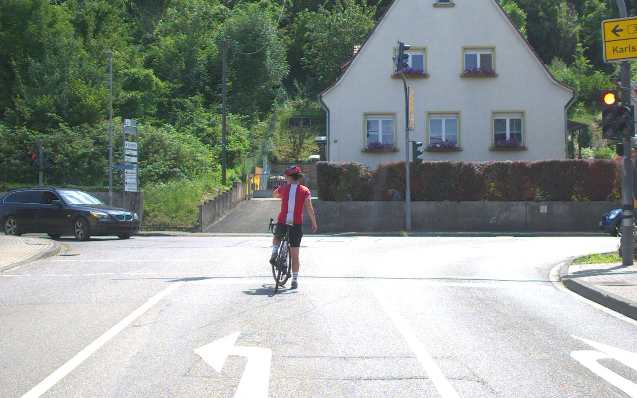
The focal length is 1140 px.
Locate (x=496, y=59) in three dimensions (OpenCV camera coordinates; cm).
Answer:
(801, -600, 5062)

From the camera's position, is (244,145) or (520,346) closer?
(520,346)

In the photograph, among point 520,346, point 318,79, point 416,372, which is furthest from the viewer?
point 318,79

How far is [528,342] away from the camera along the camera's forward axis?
10.6m

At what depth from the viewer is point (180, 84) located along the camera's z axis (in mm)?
63115

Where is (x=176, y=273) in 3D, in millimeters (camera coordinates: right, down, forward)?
(-2221, 1241, 18005)

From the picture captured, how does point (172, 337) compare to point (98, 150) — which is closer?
point (172, 337)

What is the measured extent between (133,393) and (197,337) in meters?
2.95

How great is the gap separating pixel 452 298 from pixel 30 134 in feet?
109

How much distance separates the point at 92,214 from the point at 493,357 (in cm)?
2298

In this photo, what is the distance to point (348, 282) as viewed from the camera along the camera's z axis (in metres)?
16.4

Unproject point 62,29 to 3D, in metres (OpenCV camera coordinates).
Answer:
(-11.99, -7.75, 53.64)

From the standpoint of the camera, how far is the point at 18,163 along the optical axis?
144ft

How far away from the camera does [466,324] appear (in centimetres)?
1189

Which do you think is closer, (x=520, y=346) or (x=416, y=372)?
(x=416, y=372)

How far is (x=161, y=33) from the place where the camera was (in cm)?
6841

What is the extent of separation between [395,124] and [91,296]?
107 ft

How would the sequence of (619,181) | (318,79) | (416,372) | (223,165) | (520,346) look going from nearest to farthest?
(416,372), (520,346), (619,181), (223,165), (318,79)

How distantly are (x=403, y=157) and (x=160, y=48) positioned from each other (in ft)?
86.1

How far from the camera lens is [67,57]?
48365 millimetres

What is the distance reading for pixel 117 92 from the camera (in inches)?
1880

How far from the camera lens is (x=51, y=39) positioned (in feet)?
157

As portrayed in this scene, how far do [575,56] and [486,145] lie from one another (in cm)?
3096
